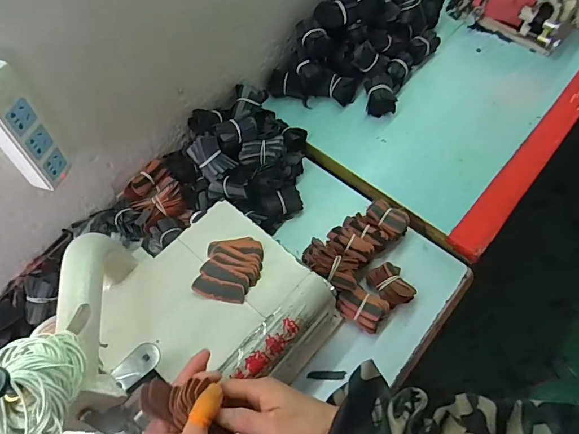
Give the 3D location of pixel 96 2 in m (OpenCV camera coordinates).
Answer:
(-0.248, -0.275, 0.514)

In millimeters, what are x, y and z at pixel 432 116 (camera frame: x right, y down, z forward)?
(287, -201, 805)

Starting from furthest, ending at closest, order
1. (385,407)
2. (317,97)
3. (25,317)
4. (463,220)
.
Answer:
1. (317,97)
2. (463,220)
3. (25,317)
4. (385,407)

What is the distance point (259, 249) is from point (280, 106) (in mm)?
418

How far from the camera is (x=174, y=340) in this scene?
49.8 cm

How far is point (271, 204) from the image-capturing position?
28.02 inches

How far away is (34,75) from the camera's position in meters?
0.49

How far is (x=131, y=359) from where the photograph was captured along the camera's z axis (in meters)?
0.49

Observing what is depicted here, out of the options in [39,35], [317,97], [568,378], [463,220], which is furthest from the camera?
[568,378]

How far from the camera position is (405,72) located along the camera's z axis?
0.83 meters

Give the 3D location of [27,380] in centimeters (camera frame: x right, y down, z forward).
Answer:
(-18.8, 11.7, 28.8)

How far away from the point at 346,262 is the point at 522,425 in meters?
0.32

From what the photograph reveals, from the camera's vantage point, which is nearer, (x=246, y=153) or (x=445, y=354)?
(x=246, y=153)

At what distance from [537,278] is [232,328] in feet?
4.23

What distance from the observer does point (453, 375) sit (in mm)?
1389

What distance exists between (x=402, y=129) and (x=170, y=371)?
23.96 inches

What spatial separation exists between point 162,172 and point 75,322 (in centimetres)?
39.2

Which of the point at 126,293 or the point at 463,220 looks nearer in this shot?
the point at 126,293

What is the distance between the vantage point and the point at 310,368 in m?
0.61

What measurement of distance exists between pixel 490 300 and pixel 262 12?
50.31 inches

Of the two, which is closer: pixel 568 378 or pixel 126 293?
pixel 126 293

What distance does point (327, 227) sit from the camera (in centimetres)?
70.7

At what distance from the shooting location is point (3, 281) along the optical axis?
0.62 m
